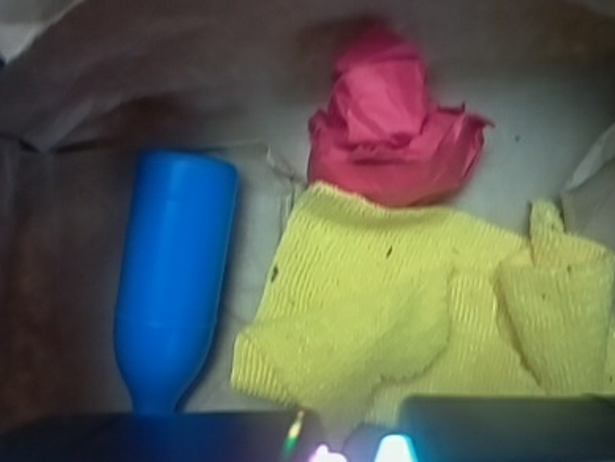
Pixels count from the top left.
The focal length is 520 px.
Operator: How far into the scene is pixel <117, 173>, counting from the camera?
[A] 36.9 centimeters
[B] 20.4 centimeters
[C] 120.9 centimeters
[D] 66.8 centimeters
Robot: B
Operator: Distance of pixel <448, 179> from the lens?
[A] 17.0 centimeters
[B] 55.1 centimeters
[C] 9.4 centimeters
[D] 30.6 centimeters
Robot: A
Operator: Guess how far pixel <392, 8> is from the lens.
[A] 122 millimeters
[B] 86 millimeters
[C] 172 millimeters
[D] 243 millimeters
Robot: C
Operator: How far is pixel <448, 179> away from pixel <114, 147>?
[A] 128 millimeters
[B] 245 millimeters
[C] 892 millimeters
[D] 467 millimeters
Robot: A
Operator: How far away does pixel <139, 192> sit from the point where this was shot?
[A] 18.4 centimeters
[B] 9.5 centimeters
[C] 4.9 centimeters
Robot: A
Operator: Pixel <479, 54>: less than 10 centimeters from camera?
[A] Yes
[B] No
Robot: B
